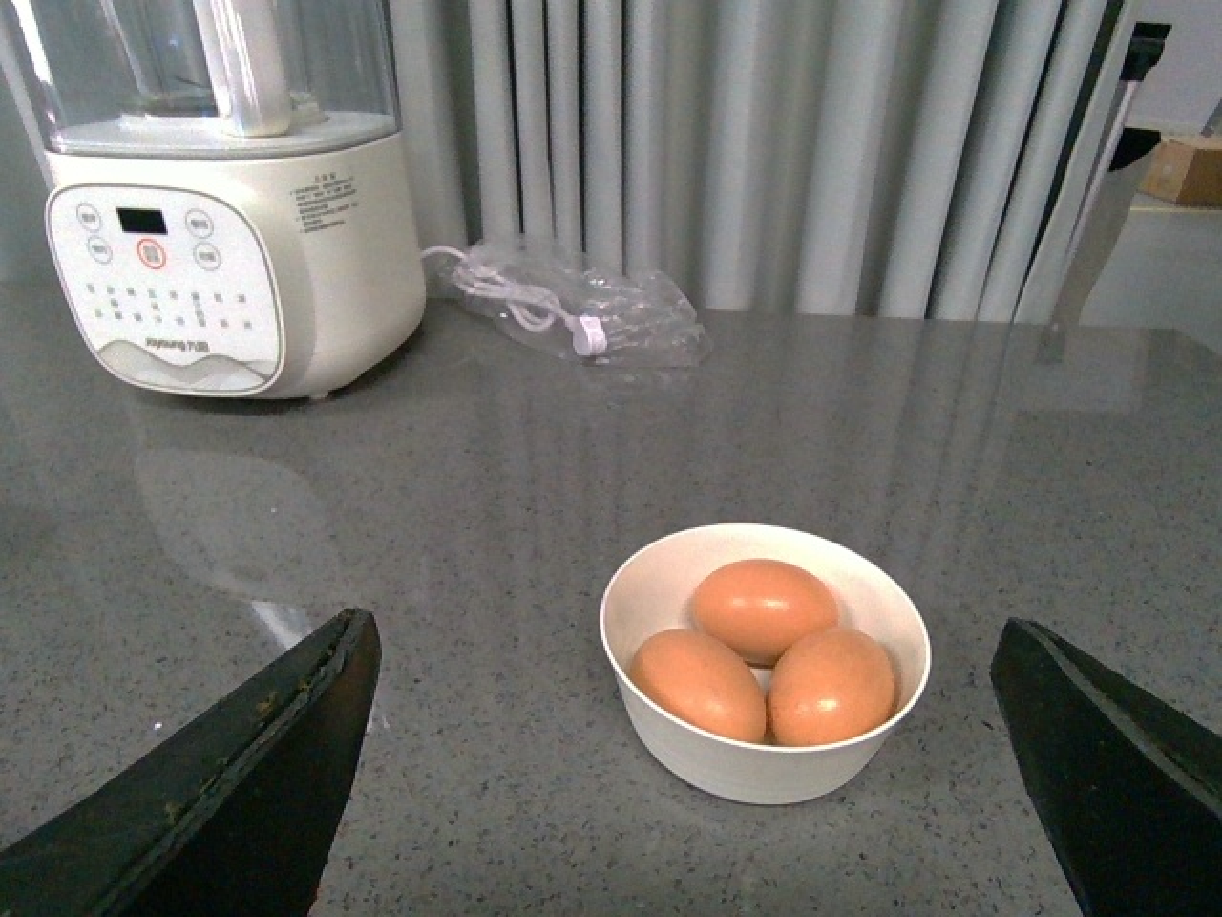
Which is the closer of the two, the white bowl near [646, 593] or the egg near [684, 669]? the egg
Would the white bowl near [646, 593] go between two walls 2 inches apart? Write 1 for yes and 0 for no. 0
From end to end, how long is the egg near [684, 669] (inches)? approx. 2.0 inches
